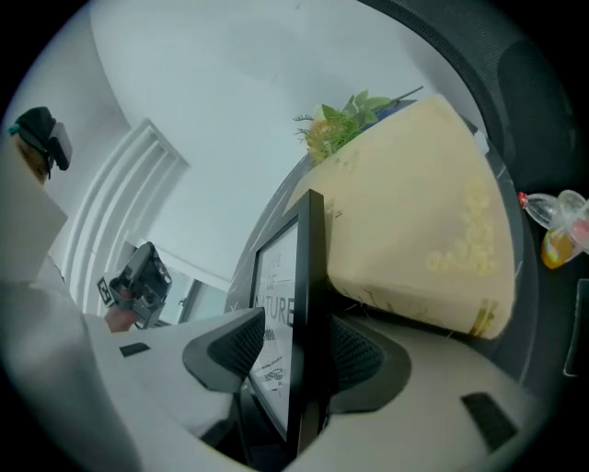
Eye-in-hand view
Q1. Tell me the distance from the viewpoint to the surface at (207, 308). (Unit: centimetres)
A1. 145.1 cm

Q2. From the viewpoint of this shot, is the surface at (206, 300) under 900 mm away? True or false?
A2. false

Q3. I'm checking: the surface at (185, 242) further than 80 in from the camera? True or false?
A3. false

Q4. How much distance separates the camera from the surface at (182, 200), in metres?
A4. 1.200 m

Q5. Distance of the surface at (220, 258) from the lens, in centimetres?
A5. 138.9 cm

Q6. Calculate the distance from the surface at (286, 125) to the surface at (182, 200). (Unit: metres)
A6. 1.328 m

